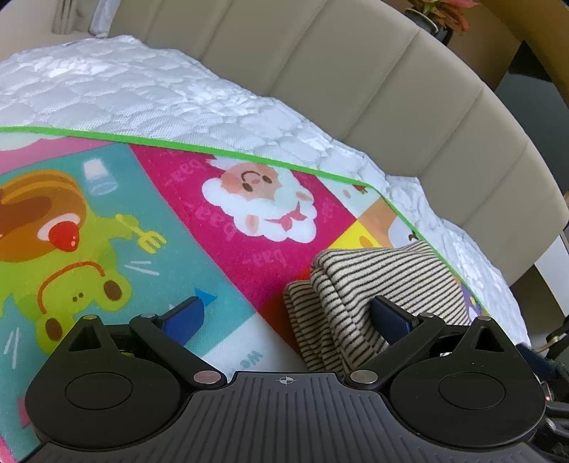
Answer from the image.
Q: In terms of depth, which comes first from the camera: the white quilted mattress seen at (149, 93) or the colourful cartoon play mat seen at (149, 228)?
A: Should be the colourful cartoon play mat.
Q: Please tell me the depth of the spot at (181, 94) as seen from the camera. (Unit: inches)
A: The spot at (181, 94) sits about 13.5 inches away.
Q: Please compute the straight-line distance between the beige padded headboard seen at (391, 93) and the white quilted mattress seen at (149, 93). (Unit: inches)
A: 17.3 inches
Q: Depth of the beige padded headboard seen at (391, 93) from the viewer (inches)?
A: 17.8 inches, roughly.
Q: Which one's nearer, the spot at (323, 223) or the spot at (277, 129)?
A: I'd say the spot at (323, 223).
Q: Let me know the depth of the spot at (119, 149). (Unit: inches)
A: Depth: 7.8 inches.
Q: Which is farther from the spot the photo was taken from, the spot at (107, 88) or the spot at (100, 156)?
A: The spot at (107, 88) sits farther back.
